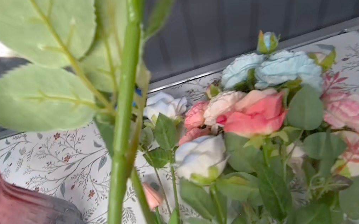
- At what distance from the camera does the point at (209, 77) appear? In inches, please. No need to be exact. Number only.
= 20
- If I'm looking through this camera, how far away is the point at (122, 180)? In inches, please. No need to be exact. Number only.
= 3
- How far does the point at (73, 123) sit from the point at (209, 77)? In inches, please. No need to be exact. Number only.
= 17
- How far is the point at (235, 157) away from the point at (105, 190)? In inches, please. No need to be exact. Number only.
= 9
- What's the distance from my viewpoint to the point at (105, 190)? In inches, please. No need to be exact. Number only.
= 16
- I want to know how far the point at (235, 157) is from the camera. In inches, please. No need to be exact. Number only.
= 13
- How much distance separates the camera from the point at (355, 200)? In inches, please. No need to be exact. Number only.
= 13
